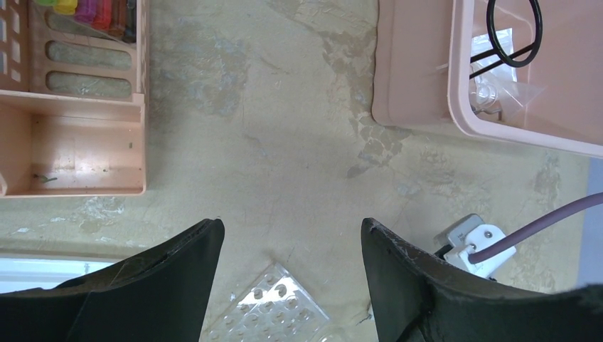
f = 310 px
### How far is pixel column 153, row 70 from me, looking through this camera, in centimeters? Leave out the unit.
27.2

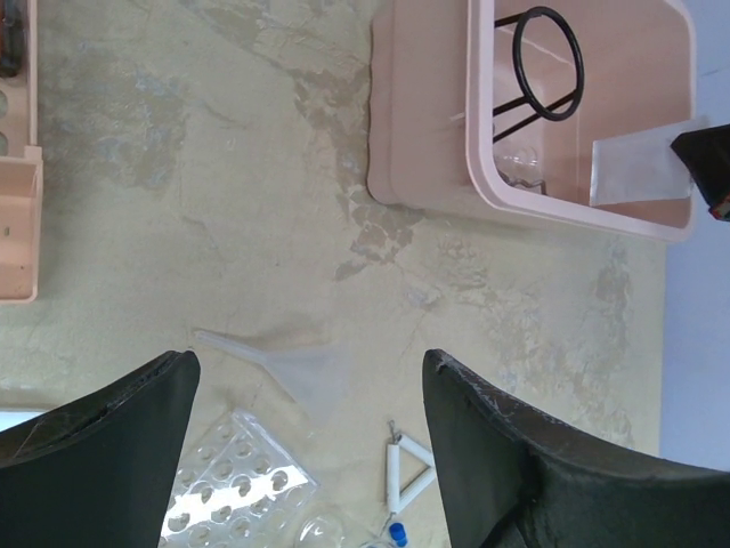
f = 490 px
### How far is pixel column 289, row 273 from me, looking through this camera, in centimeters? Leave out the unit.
37.3

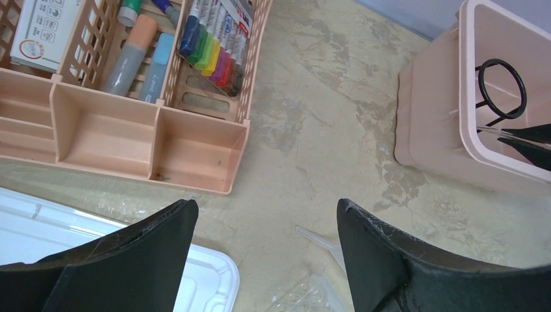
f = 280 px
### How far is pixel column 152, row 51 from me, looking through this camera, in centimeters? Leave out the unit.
33.8

